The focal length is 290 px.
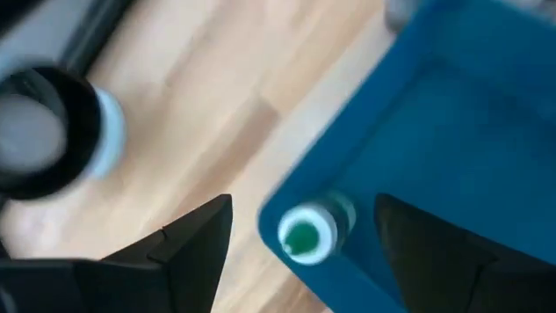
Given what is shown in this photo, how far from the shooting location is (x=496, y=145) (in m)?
0.19

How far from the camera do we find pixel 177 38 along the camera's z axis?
298 millimetres

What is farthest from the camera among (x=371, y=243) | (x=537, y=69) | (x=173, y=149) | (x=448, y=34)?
(x=173, y=149)

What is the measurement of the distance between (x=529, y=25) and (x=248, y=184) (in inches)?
8.40

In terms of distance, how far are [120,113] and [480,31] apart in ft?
1.09

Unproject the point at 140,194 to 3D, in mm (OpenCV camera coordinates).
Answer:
(-147, 41, 304)

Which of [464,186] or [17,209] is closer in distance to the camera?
[464,186]

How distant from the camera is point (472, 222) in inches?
7.70

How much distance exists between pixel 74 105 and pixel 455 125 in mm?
304

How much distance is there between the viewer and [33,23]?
352 mm

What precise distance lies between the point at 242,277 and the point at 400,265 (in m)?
0.20

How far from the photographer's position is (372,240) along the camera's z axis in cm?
21.7

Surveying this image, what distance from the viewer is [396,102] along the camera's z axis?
0.22 m

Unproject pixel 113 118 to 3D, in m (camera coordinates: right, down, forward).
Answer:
(-0.179, -0.042, 0.310)

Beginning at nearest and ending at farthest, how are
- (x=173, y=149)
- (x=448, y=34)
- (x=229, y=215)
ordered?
(x=229, y=215)
(x=448, y=34)
(x=173, y=149)

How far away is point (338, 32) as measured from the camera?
0.779 ft

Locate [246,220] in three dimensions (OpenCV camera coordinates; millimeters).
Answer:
(-29, 58, 258)

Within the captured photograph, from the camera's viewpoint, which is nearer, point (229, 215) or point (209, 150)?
point (229, 215)

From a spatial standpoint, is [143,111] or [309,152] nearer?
[309,152]

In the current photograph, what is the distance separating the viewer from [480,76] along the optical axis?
0.20 m

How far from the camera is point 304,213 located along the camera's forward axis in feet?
0.45

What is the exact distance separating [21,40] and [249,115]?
1.060 feet

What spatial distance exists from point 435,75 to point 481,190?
0.09 m
